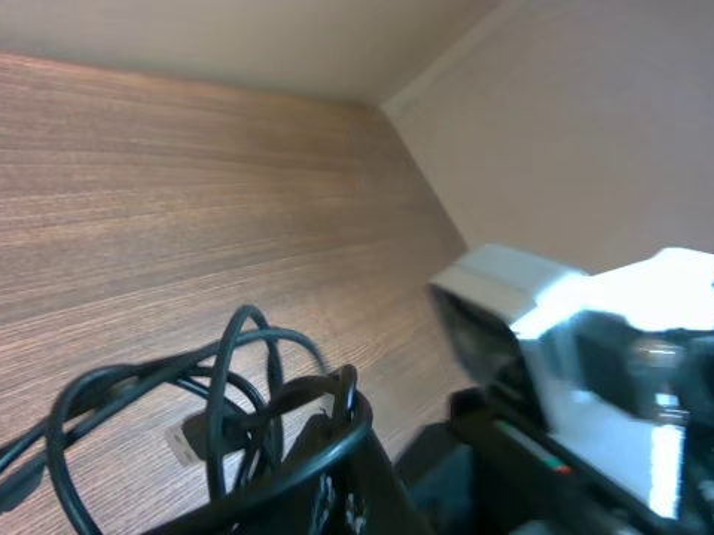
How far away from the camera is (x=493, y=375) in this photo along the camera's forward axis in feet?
0.468

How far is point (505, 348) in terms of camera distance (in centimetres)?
12.7

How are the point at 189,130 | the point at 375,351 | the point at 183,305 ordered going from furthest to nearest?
the point at 375,351, the point at 189,130, the point at 183,305

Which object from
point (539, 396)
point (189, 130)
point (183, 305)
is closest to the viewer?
point (539, 396)

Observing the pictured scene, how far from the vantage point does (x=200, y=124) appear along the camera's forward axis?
525 millimetres

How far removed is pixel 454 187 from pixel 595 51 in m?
0.312

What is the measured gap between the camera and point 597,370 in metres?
0.119

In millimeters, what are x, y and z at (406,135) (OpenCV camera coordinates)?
(97, -258, 947)

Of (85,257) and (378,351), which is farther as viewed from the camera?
(378,351)

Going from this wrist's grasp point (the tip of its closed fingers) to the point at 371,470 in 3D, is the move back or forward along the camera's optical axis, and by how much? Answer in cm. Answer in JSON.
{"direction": "back", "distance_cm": 2.6}

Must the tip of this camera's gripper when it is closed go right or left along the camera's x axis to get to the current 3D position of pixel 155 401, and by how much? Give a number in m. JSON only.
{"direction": "left", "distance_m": 0.141}

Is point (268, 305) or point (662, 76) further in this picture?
point (662, 76)

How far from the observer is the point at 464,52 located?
0.865 metres

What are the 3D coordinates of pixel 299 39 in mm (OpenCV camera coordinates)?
(-74, -294, 617)

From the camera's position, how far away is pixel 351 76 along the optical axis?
2.546 feet

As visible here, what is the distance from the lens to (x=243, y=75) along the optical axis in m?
0.613

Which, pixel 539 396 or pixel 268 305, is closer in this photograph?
pixel 539 396

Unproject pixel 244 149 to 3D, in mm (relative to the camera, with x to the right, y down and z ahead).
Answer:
(-132, -139, 561)

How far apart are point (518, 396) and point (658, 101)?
2.560 ft

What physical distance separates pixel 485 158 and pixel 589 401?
31.71 inches

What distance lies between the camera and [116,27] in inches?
17.48

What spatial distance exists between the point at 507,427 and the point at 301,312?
35.2cm

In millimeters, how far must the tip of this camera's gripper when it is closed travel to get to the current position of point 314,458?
23

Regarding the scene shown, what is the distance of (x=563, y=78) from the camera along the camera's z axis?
0.796m

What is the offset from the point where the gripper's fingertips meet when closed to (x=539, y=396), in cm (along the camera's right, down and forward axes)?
(5.2, 0.0, 3.3)

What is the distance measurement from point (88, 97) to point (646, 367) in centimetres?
47.9

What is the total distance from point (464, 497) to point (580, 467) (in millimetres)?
36
